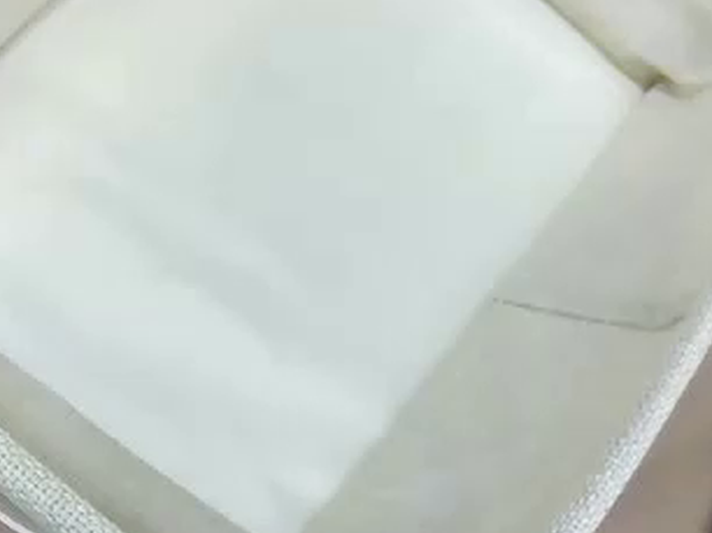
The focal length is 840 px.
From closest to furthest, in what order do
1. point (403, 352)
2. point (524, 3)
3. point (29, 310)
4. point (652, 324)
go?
point (652, 324) → point (29, 310) → point (403, 352) → point (524, 3)

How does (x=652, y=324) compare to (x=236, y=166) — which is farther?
(x=236, y=166)

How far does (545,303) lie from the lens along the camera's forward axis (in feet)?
0.834

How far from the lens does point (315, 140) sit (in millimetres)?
297

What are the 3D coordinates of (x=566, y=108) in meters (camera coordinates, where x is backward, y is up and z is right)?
(-0.330, 0.065, 0.085)

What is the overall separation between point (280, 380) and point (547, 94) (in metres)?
0.160

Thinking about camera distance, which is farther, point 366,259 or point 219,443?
point 366,259

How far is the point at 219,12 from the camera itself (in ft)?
1.001

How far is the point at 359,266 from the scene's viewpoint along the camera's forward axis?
0.285 m

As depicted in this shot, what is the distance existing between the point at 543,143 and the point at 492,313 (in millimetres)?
79

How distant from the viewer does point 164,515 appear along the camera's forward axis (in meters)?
0.231

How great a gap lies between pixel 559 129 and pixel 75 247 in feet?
0.617

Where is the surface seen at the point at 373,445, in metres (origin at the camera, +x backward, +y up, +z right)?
(-0.265, -0.057, 0.006)

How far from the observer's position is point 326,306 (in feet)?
0.910

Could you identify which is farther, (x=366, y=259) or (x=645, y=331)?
(x=366, y=259)

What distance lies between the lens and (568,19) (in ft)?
1.125

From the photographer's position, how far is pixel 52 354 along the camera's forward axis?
0.250 meters

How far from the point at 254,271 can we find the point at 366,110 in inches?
2.98

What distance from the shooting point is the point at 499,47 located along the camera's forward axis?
33.1 centimetres

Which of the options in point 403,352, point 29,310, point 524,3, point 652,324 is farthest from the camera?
point 524,3

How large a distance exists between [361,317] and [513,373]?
0.063m

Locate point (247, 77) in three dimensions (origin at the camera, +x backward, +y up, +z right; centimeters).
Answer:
(-29.9, 6.9, -3.8)

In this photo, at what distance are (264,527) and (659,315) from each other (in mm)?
137
